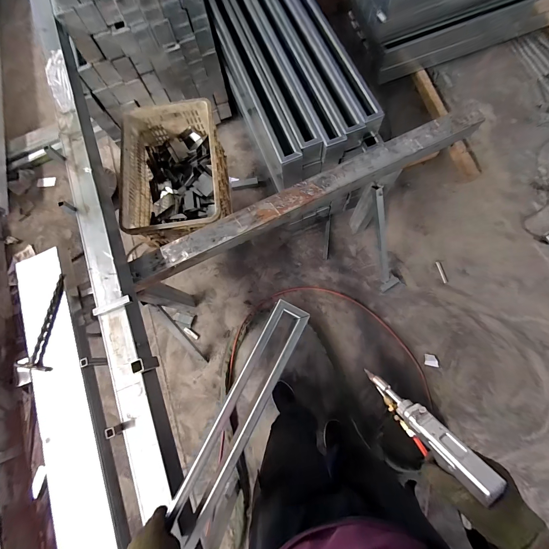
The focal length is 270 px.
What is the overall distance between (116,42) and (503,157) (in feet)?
6.663

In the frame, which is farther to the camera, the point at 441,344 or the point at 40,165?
the point at 40,165

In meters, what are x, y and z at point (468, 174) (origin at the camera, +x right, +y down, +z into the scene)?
(1.080, -0.556, 1.510)

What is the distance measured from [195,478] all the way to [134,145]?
113.3 cm

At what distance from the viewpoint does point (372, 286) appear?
145.2cm

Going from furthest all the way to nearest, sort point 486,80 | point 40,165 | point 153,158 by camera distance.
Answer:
point 40,165
point 486,80
point 153,158

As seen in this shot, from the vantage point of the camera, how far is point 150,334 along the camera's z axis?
1463 mm

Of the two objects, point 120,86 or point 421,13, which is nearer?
point 120,86

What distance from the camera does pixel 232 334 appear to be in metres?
1.438

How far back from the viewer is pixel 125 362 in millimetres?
712

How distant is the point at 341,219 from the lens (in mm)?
1563

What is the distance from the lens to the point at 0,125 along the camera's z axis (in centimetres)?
173.0

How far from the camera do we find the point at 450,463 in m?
0.385

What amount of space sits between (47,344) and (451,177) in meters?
1.947

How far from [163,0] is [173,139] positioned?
50.7 cm

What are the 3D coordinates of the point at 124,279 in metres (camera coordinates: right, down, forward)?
(-0.444, 0.014, 0.807)

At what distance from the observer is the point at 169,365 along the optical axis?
1420 mm

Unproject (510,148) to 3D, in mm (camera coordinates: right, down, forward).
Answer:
(1367, -729, 1573)

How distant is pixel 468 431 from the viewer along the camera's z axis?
1.245 metres

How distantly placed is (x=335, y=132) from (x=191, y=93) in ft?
3.174

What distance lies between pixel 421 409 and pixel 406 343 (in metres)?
1.037

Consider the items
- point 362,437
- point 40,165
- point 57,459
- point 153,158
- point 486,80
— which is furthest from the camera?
point 40,165

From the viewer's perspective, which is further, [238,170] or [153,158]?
[238,170]
